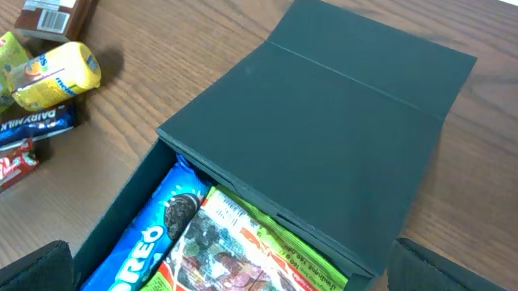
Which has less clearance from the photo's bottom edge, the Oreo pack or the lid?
The Oreo pack.

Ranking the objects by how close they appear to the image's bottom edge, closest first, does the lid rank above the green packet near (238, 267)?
No.

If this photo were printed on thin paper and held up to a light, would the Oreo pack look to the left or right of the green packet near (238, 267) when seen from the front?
Left.

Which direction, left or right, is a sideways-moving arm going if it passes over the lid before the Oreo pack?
Left.

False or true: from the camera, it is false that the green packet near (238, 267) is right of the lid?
True.

